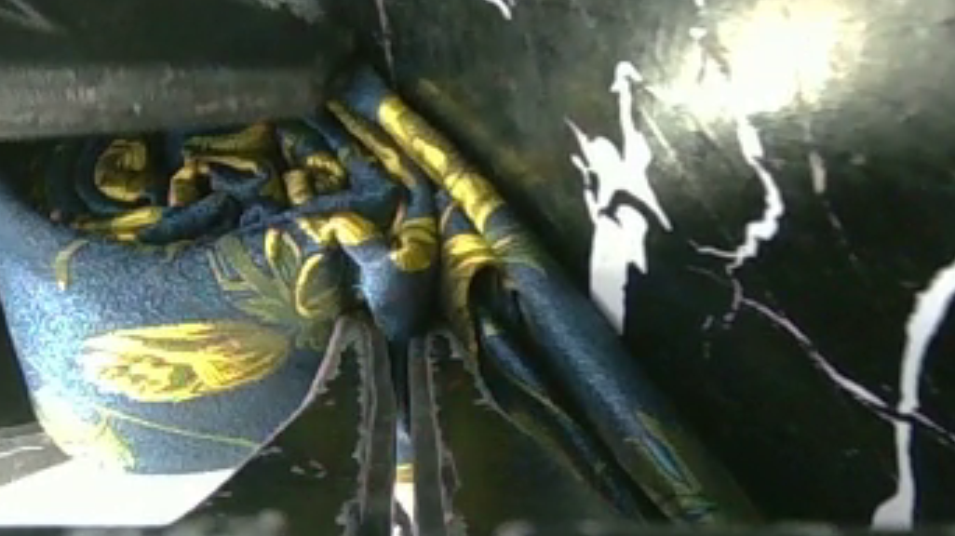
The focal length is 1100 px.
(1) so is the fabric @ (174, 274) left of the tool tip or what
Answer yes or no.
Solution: yes
